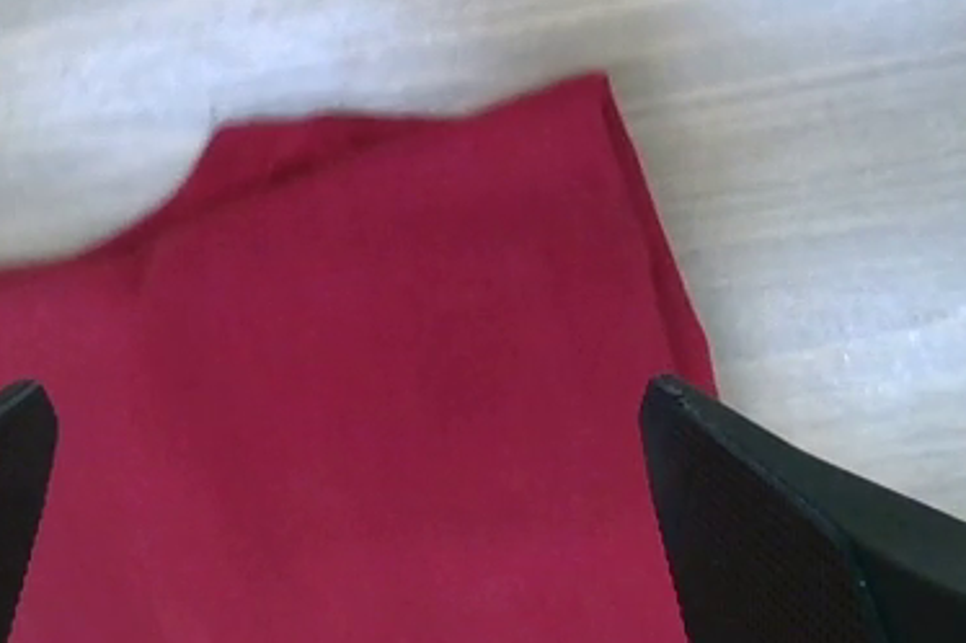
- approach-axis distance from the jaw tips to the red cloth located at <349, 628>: 2.6 centimeters.
